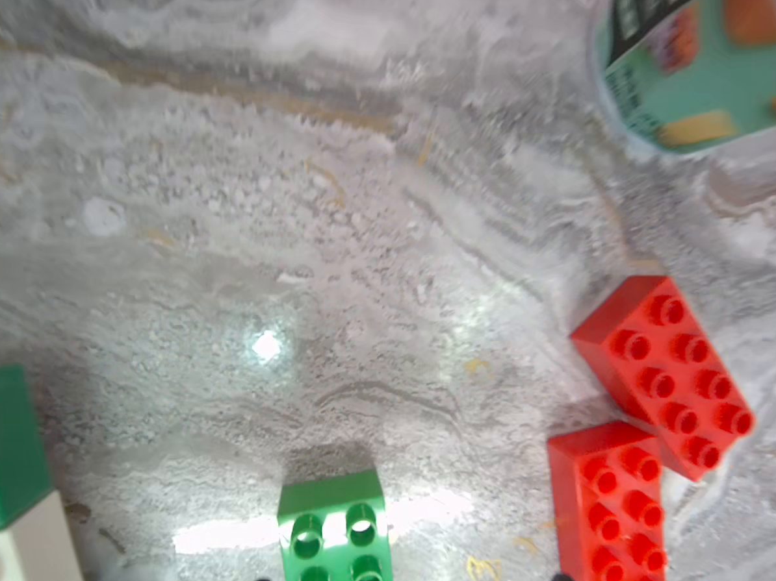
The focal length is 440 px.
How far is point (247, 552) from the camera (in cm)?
14.6
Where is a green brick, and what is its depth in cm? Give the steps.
Location: (334, 522)
Edge pixels: (285, 577), (390, 560)
Apparent span = sqrt((390 - 285)^2 + (577 - 560)^2) = 106 px
Physical span ≈ 3.1 cm
Depth = focal length * physical span / apparent span = 440 * 3.1 / 106 = 12.9 cm
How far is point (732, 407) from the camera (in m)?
0.153
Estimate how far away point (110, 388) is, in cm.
13.0
